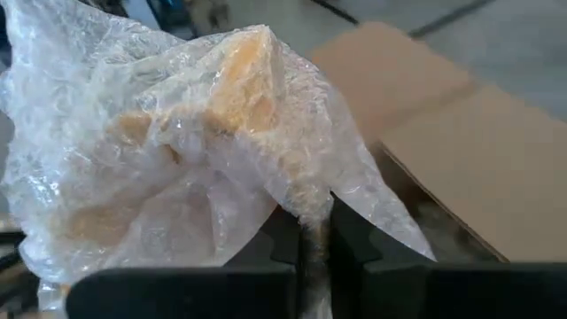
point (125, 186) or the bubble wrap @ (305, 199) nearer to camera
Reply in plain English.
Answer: It looks like the bubble wrap @ (305, 199) is nearer.
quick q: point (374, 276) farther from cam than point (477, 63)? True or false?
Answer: false
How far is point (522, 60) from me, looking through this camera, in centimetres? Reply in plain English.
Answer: The camera is 143.7 cm from point (522, 60).
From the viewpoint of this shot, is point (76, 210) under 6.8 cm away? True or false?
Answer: false
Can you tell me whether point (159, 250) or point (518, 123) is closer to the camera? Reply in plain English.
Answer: Point (159, 250), by the look of it.
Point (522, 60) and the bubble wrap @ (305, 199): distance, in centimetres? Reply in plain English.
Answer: About 188.5 cm.
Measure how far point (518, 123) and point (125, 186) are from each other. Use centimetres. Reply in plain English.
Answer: I get 33.9 cm.
